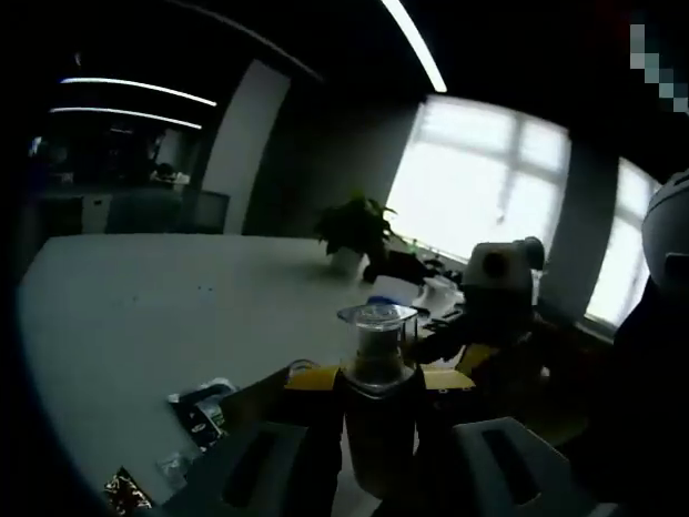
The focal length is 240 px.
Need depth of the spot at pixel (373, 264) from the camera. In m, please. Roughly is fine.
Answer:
About 1.09 meters
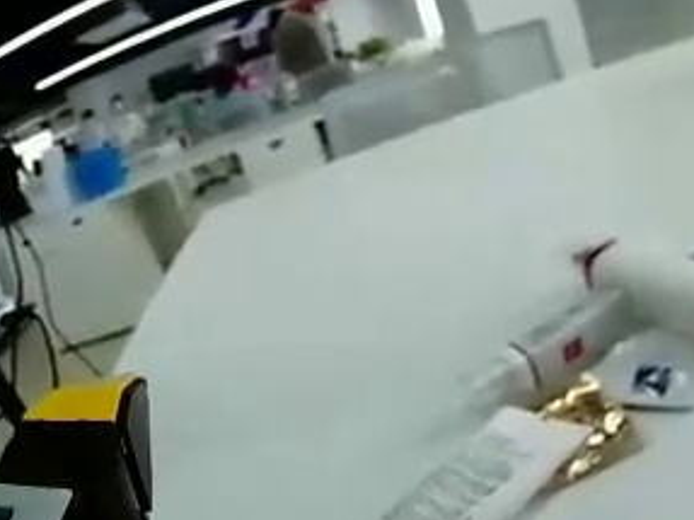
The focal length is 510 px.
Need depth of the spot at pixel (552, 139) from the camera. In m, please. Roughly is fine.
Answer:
About 0.75 meters
